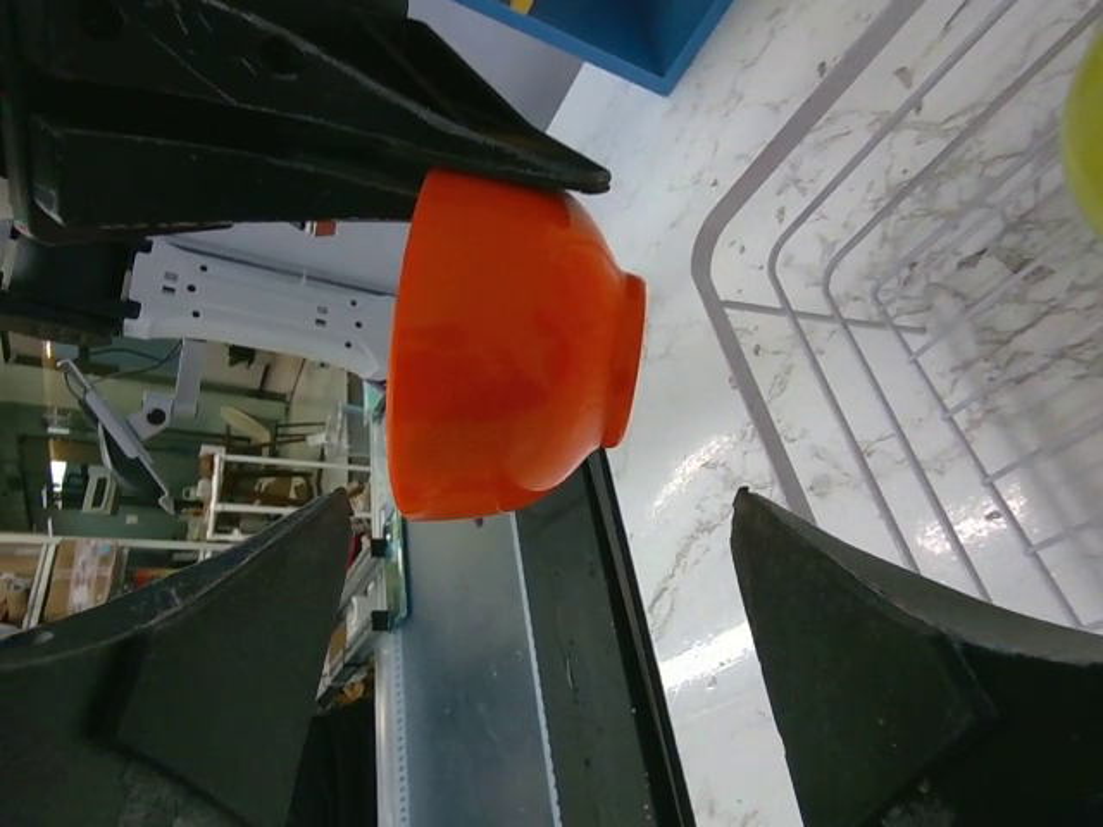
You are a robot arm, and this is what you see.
Before I do anything, I need to know how wide the outer orange bowl is. No need to be exact.

6 cm

Please tell me the depth of the outer orange bowl as seen from the camera. No need to be exact.

16 cm

Please estimate how far the outer orange bowl located at [519, 317] lies from the rack located at [909, 336]. No need to be exact.

24 cm

Let me know the depth of the rack located at [909, 336]. No need to be exact.

32 cm

